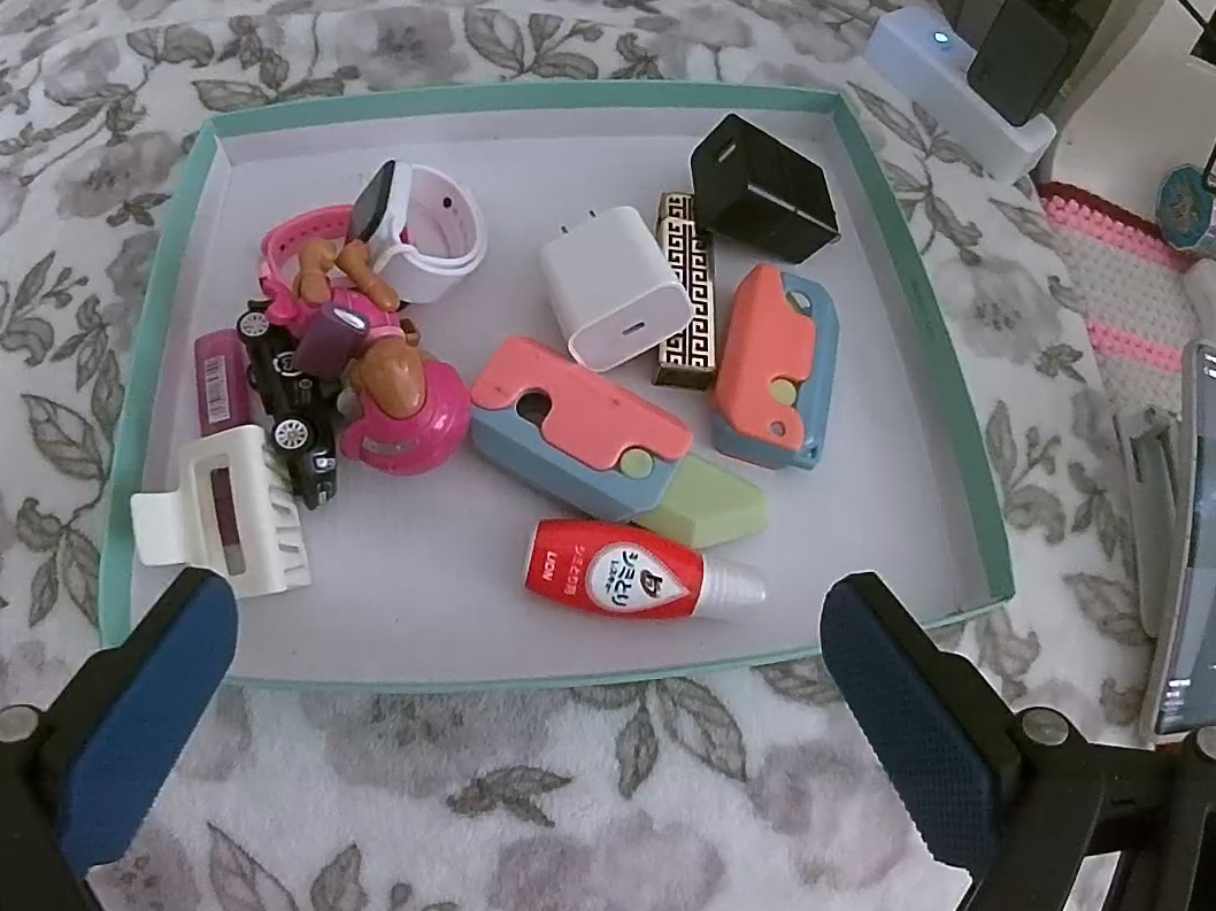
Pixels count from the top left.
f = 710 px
Prompt: In the photo, is the red-white tube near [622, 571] further right or further left than the black plug adapter?
A: left B: right
Response: A

Prompt: To drag the red-white tube across to the black toy car, does it go up or down in the image?
A: up B: down
Response: A

Prompt: From the white charger block near [615, 296], is the black plug adapter down or up in the frame?
A: down B: up
Response: B

Prompt: Left or right: in which direction does the black toy car need to move to be horizontally centred, with the camera kept still?
A: left B: right
Response: B

